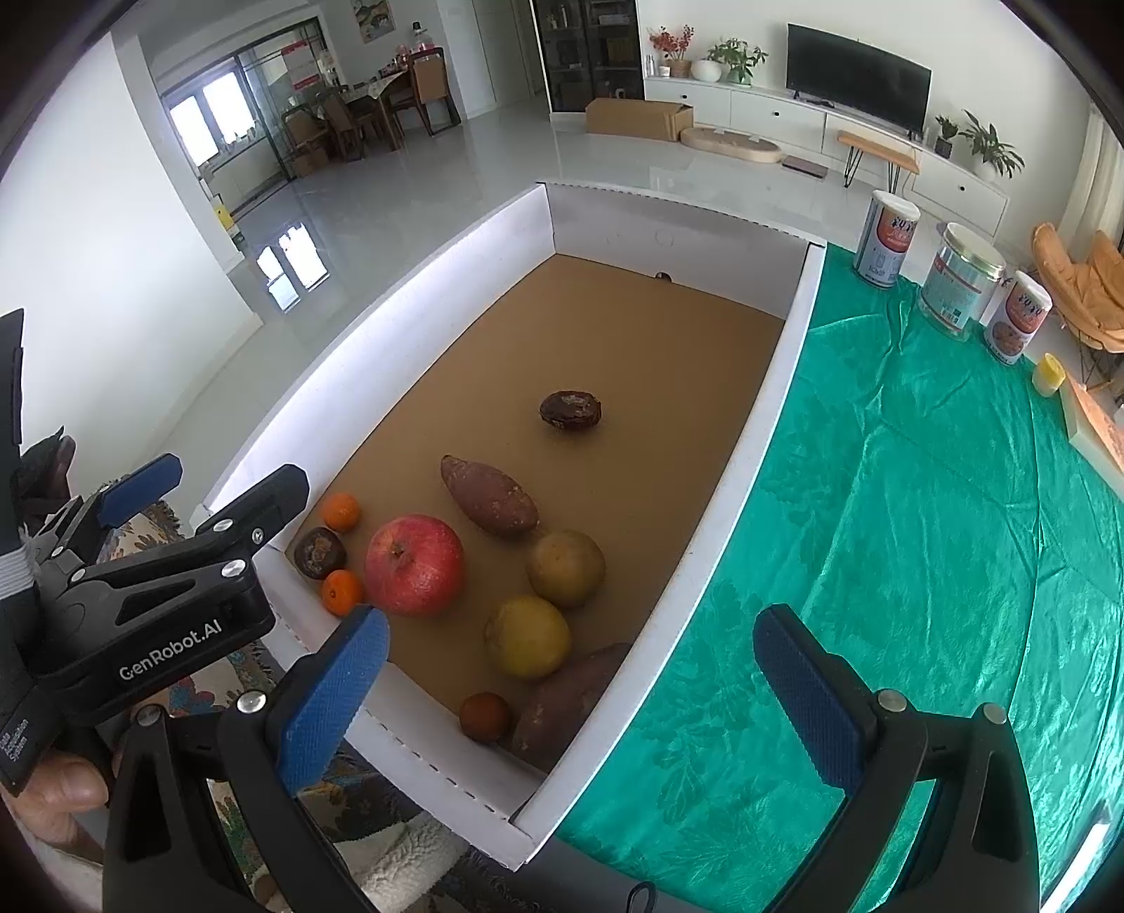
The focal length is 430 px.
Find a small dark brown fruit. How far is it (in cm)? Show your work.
Location: (571, 410)
Opposite edges: (539, 410), (600, 410)
Size in the image = 600 − 539 = 61 px
Real size ≈ 4.5 cm
Distance from the camera = focal length × real size / size in the image = 430 × 4.5 / 61 = 31.7 cm
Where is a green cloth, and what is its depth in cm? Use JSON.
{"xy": [926, 515], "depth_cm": 26.2}
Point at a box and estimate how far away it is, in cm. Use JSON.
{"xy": [606, 115], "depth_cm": 195.6}
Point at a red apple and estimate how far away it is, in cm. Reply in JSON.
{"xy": [415, 559], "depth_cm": 23.6}
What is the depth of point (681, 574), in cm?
17.6
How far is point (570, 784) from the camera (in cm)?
14.1
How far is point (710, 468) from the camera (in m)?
0.302
